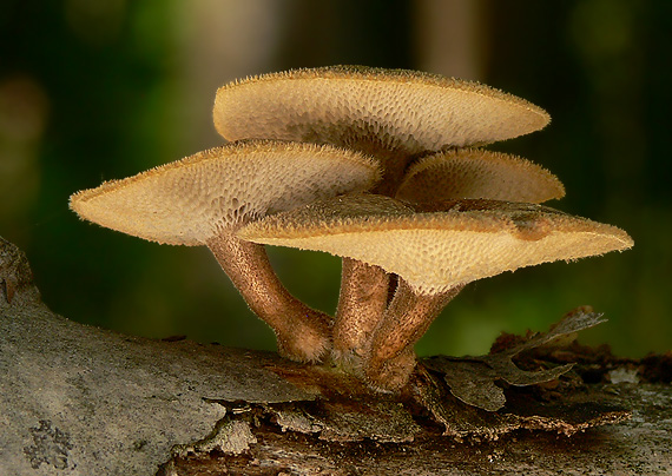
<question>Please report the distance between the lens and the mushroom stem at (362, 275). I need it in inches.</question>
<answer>Close to 3.7 inches.</answer>
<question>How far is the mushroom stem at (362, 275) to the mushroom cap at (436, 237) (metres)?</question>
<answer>Somewhere around 0.019 metres.</answer>
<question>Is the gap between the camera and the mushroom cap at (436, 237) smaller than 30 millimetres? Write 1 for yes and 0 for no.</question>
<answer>0</answer>
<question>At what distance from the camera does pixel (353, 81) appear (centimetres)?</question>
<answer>Around 8.8 centimetres.</answer>
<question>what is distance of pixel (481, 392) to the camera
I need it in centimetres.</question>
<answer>9.1 centimetres from the camera.</answer>
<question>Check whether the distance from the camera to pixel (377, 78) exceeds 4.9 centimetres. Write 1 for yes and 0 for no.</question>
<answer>1</answer>
